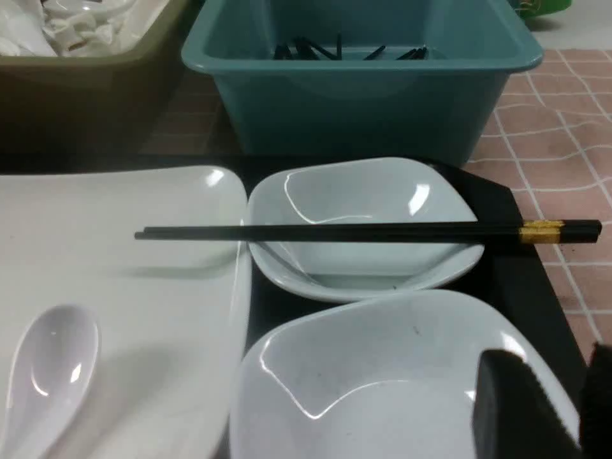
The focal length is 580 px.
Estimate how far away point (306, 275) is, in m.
0.35
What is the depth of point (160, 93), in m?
0.48
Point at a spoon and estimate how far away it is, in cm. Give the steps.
Position in the image: (58, 348)
Endpoints: (10, 375), (86, 394)
Span in the image = √((86 − 10)² + (394 − 375)²) = 78 px
True span ≈ 3.6 cm
Depth = focal length × true span / span in the image = 580 × 3.6 / 78 = 26.8 cm
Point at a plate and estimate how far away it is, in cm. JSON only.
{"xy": [32, 249], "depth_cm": 36.3}
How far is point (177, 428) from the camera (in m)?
0.27
